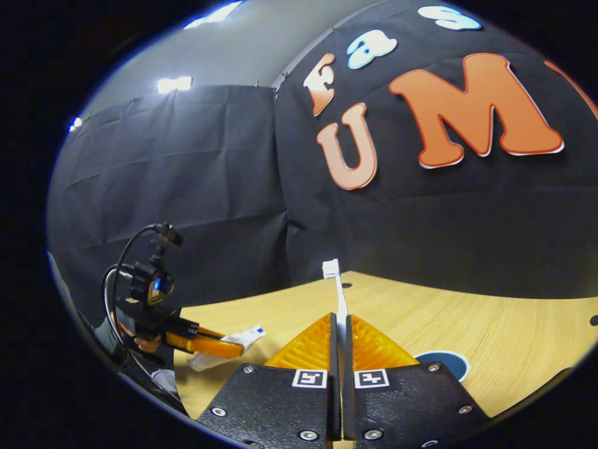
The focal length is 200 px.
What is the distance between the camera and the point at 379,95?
1.369 ft

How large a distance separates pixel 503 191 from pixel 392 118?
345 mm

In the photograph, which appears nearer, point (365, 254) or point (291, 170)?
point (365, 254)

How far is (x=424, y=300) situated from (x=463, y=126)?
18.94 inches

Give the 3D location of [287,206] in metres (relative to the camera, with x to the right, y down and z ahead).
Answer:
(-0.056, -0.095, 0.943)

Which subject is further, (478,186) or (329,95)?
(329,95)

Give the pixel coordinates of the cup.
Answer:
(451, 365)

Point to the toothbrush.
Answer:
(339,299)

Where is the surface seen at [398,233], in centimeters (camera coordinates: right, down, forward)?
(28.8, 2.9, 52.7)

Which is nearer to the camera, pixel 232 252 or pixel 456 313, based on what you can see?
pixel 456 313

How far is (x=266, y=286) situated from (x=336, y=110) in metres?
0.92

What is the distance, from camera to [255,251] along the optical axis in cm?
93.7

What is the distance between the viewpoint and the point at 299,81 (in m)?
0.74

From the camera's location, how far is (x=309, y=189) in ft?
2.79

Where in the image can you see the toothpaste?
(250, 336)

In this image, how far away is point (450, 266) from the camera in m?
0.39

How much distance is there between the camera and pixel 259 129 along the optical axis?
941 millimetres

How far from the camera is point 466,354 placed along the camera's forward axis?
161 millimetres

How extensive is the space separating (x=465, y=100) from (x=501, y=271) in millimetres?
439

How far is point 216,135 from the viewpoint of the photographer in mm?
854
